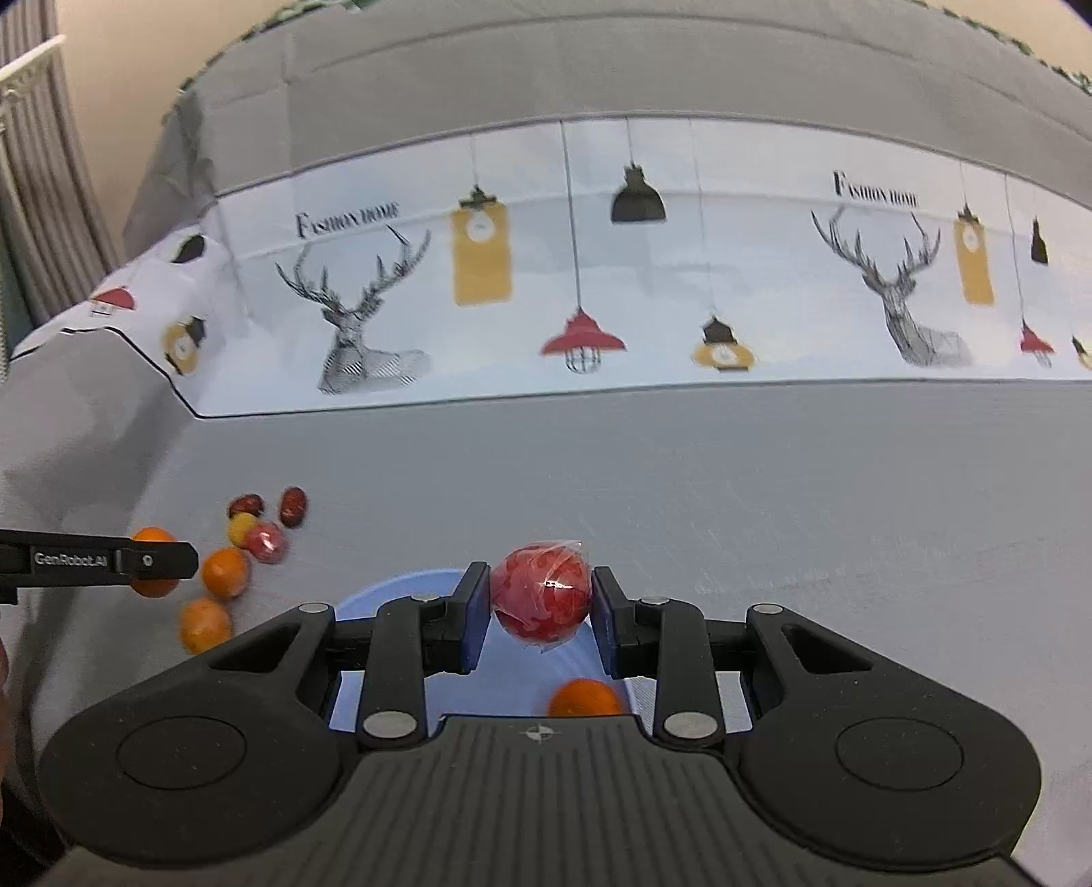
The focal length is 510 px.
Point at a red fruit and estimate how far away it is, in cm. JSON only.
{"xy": [540, 592], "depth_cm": 12.6}
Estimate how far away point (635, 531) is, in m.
0.33
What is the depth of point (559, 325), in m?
0.50
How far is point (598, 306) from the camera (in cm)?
49.9
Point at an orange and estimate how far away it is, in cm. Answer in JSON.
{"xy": [585, 697], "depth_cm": 22.5}
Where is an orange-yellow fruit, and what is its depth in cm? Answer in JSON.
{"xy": [203, 623], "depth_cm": 26.9}
